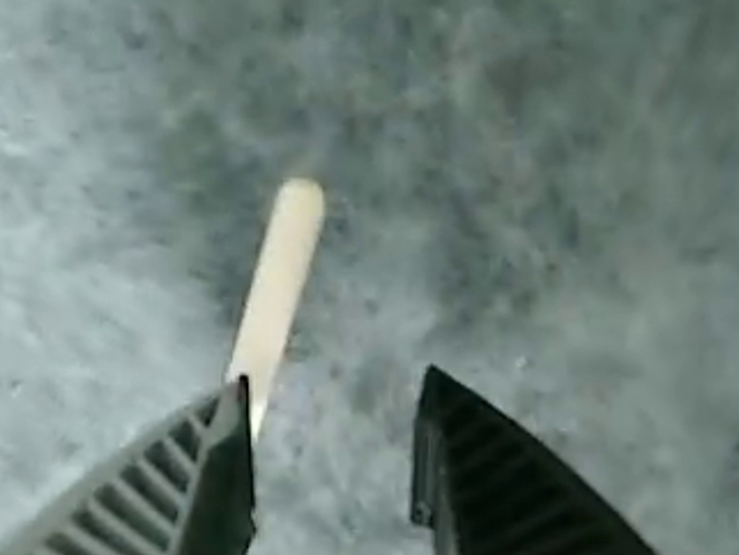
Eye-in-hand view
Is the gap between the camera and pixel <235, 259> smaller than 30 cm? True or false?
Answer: true
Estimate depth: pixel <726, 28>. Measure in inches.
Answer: Somewhere near 5 in.
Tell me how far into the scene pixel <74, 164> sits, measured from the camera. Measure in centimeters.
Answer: The depth is 12 cm.
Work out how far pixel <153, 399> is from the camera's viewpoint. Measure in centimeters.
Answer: 13 cm from the camera.
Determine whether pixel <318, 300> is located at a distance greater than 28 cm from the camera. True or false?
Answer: false
